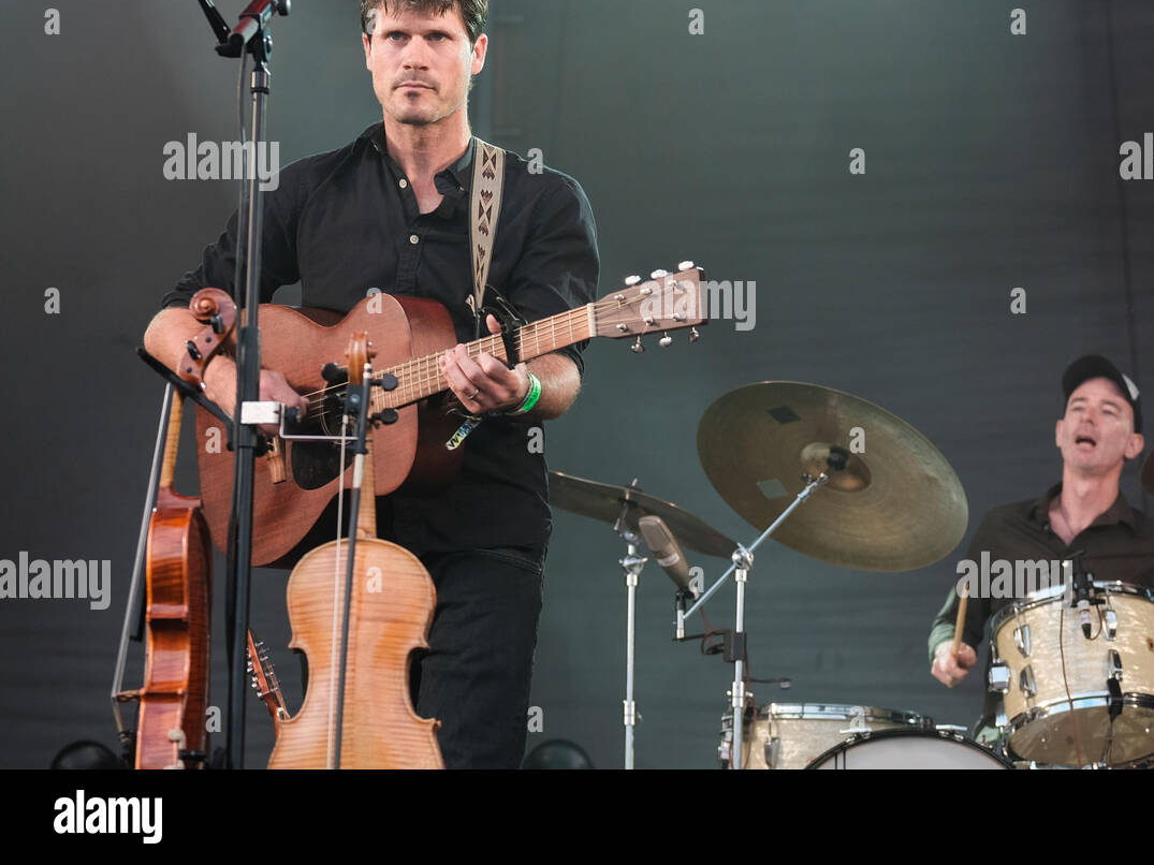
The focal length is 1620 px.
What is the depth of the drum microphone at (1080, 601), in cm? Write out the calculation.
Edge pixels: (1081, 555), (1084, 638)
Real size across the line of sight ≈ 27.7 cm
Size in the image = sqrt((1084 - 1081)^2 + (638 - 555)^2) = 83 px
Depth = focal length * real size / size in the image = 1620 * 27.7 / 83 = 540.7 cm
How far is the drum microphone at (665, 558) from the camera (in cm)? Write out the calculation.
Edge pixels: (642, 517), (690, 590)
Real size across the line of sight ≈ 29.6 cm
Size in the image = sqrt((690 - 642)^2 + (590 - 517)^2) = 87 px
Depth = focal length * real size / size in the image = 1620 * 29.6 / 87 = 551.2 cm
